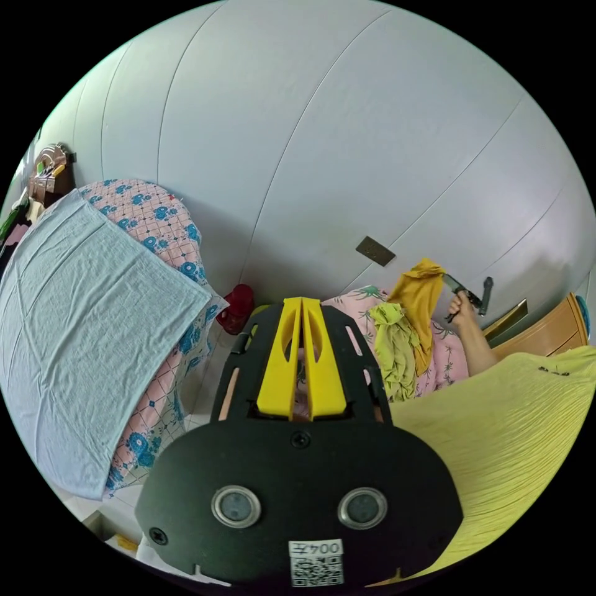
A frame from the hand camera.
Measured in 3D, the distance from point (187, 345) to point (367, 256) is 0.797 m.
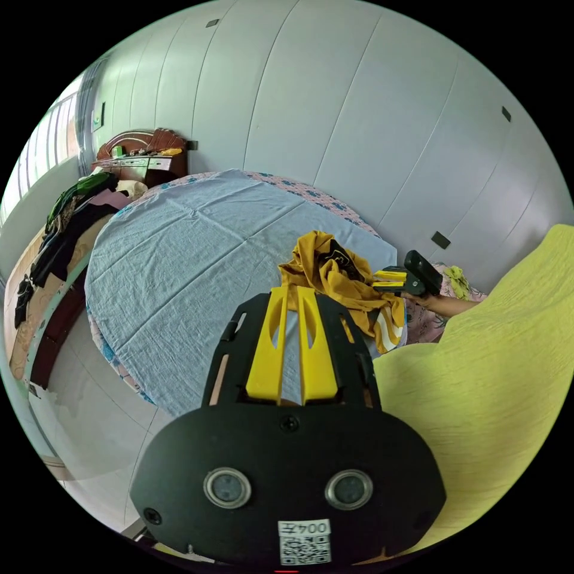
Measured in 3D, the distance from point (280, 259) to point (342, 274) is 0.220 m.
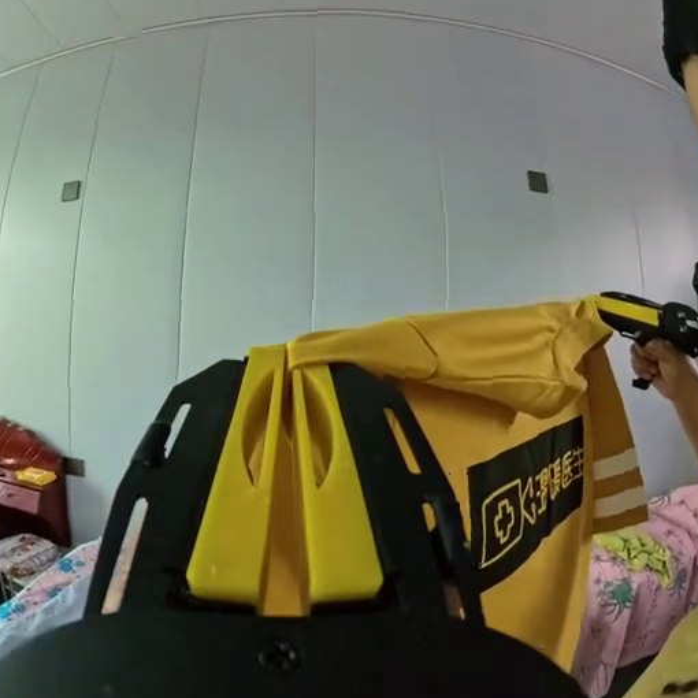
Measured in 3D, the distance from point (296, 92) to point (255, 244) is 0.872 m.
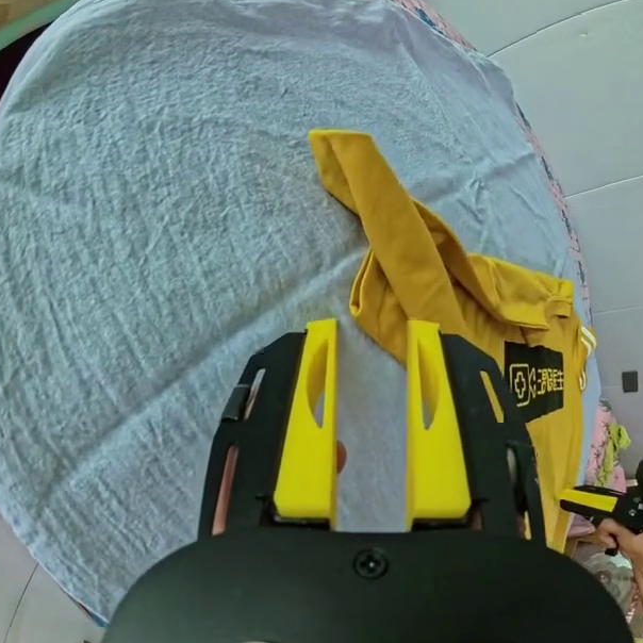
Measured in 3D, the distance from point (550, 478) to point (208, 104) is 0.764 m.
